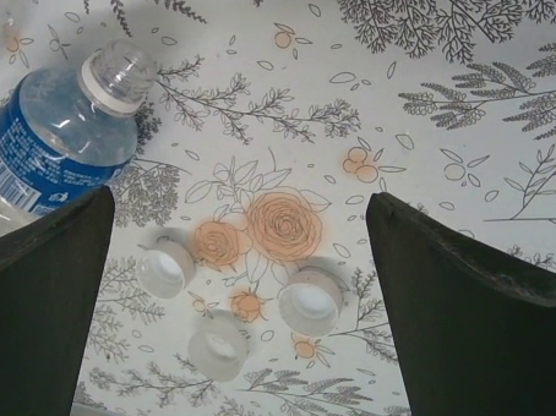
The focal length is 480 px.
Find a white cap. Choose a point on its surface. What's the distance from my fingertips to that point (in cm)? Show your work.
Where the fingertips would meet: at (237, 199), depth ≈ 14.9 cm
White cap: at (310, 299), depth ≈ 23.6 cm
Ahead = object depth − fingertip depth = 23.6 − 14.9 = 8.7 cm
Right of the fingertips ≈ 3.5 cm
Down from the fingertips ≈ 6.0 cm
Distance = √(ahead² + right² + down²) = √(8.7² + 3.5² + 6.0²) = 11.1 cm
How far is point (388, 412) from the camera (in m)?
0.249
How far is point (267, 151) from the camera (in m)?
0.235
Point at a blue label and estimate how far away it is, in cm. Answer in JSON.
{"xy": [30, 175], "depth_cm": 21.5}
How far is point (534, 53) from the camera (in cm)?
18.3
